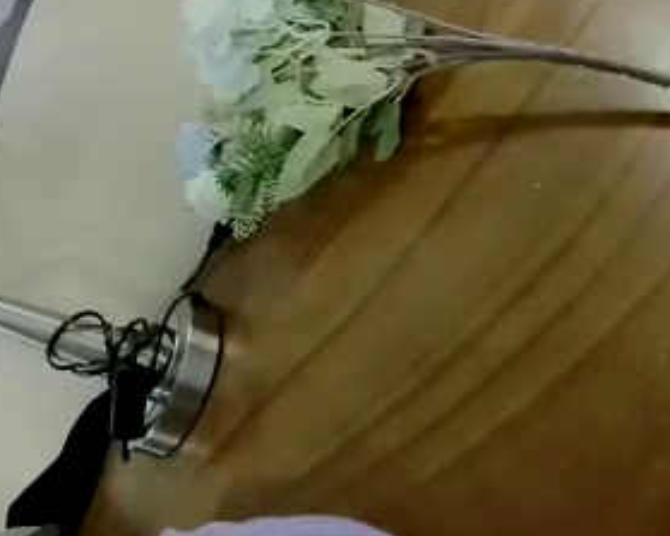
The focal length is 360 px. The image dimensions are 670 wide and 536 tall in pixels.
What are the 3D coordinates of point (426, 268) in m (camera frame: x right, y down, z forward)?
(0.038, 0.000, 0.163)

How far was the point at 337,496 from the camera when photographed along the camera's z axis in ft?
0.44

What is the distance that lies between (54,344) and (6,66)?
251 millimetres

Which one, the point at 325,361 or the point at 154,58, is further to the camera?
the point at 154,58

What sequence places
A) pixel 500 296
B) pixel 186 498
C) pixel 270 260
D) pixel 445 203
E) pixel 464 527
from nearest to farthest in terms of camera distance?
pixel 464 527
pixel 500 296
pixel 445 203
pixel 186 498
pixel 270 260

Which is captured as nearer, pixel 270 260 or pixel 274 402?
pixel 274 402

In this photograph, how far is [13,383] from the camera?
12.98 inches

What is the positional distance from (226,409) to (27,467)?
1.741ft

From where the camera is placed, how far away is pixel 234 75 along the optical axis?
0.700 ft

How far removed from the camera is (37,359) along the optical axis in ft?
1.09

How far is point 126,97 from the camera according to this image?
0.893 ft

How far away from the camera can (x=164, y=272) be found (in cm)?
35.3

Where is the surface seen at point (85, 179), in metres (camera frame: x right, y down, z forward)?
(-0.216, -0.094, 0.283)

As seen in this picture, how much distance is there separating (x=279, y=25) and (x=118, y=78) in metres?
0.15

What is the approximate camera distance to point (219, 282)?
313 mm

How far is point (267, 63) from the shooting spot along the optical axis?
0.697 ft

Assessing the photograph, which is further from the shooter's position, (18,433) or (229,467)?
(18,433)

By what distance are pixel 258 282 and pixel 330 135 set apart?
0.11 m

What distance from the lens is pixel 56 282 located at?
1.009 ft

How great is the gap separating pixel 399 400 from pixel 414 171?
11.2cm

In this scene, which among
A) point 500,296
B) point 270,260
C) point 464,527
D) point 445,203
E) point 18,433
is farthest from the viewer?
point 18,433

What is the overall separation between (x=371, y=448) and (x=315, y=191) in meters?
0.17

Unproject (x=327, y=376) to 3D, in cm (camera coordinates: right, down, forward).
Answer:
(-0.2, 5.0, 17.3)
